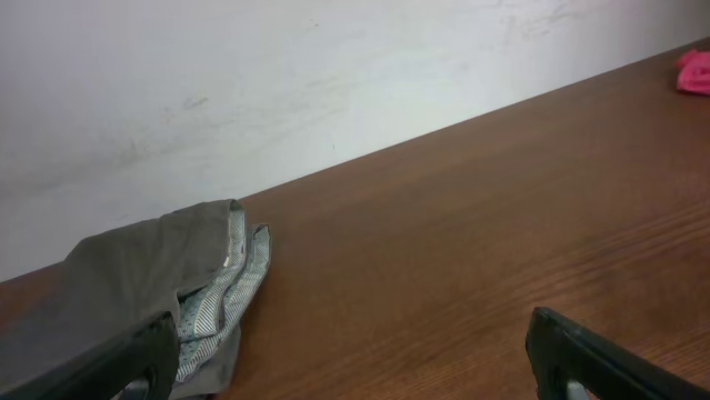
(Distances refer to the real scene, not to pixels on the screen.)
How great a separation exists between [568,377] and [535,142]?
530 mm

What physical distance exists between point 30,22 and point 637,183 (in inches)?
29.62

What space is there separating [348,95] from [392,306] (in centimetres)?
38.5

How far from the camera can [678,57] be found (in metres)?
0.707

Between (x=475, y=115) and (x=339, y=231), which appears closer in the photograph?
(x=339, y=231)

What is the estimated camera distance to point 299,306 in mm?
362

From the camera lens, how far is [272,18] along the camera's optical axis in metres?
0.523

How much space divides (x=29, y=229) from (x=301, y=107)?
0.456 m

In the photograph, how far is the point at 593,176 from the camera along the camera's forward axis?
43.1 centimetres

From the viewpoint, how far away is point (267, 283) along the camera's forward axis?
0.405 metres

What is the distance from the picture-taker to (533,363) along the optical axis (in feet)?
0.303

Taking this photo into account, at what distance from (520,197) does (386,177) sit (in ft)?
0.662

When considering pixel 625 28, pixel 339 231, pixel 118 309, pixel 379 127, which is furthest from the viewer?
pixel 625 28

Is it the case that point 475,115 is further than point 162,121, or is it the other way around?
point 475,115

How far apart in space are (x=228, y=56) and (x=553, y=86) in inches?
23.98

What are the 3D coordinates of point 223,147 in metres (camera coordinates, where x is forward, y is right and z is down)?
(0.578, -0.210, -0.085)

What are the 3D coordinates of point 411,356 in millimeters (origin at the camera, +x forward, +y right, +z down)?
(282, 45, 123)

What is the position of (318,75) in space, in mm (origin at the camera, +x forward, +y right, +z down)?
(574, -58, -199)

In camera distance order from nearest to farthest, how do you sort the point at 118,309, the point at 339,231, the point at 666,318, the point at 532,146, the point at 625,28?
1. the point at 666,318
2. the point at 118,309
3. the point at 339,231
4. the point at 532,146
5. the point at 625,28

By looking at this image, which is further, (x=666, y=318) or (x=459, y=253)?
(x=459, y=253)

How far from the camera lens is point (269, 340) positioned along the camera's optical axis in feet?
1.085

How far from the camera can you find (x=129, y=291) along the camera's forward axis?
37.6cm

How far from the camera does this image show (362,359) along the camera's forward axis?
11.45 inches
